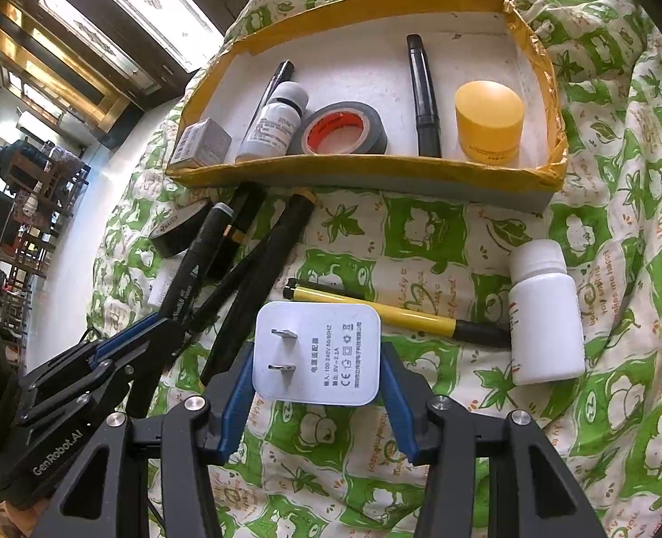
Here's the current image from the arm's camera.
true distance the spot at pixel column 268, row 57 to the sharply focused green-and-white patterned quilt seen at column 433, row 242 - 0.276 meters.
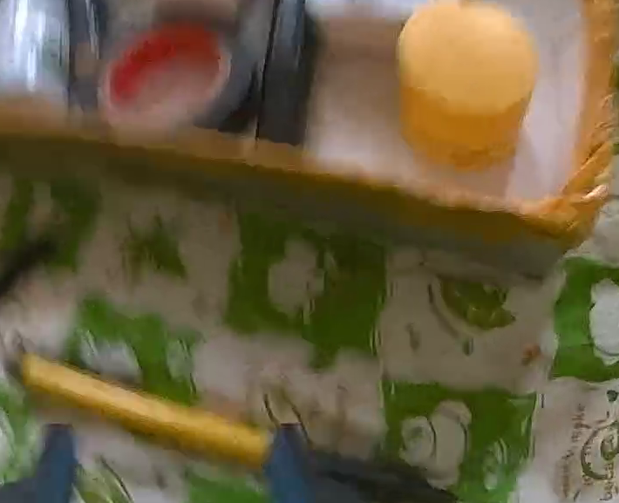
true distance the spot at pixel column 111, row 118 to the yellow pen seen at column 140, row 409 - 0.092 meters.
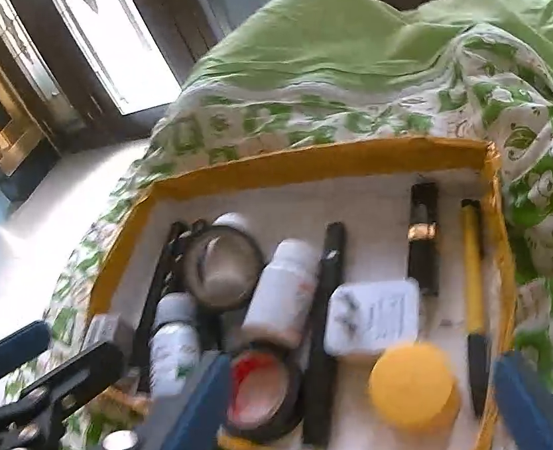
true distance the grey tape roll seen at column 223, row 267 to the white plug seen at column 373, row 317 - 0.115 meters.
